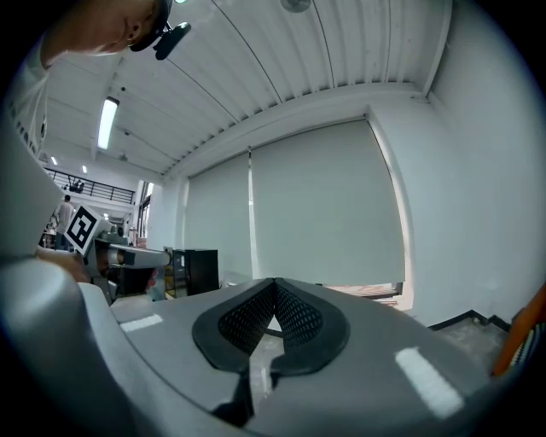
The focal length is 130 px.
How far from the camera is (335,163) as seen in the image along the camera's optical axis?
1.319m

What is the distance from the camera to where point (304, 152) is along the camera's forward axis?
1.504 metres

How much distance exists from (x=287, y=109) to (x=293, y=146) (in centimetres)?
48.4

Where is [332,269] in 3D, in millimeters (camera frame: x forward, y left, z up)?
(1205, -595, -529)

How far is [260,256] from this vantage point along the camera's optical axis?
62.66 inches

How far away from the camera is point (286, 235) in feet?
4.844

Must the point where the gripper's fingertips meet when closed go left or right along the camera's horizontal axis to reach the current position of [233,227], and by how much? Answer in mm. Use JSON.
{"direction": "left", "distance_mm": 594}

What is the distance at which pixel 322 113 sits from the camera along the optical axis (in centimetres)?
129.9

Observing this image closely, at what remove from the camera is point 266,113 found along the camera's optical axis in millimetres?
1491

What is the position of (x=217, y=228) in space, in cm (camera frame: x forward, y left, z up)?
(198.4, 90.8, -17.2)

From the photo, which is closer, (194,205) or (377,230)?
(377,230)

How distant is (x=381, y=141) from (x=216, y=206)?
2480mm

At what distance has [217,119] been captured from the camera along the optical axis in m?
1.599

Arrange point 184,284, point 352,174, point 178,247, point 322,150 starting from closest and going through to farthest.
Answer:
point 184,284, point 352,174, point 322,150, point 178,247

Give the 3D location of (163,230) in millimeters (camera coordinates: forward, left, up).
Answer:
(2497, 2621, -292)

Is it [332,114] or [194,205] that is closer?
[332,114]

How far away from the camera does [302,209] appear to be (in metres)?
1.432

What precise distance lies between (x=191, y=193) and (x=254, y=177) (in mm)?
1659

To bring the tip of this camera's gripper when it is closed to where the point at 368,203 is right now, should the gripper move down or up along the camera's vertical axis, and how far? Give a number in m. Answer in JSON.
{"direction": "up", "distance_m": 0.195}

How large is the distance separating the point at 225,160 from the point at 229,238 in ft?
4.604

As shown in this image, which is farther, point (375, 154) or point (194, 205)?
point (194, 205)

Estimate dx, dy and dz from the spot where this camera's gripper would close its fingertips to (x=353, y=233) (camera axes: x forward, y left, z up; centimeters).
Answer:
(105.4, -79.7, -10.4)

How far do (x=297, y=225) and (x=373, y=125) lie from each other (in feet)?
5.035

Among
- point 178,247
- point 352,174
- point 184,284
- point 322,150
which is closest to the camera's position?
point 184,284

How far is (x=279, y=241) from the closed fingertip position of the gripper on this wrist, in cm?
142.0

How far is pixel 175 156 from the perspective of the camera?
226.5 centimetres

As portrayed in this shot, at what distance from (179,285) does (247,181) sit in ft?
5.158
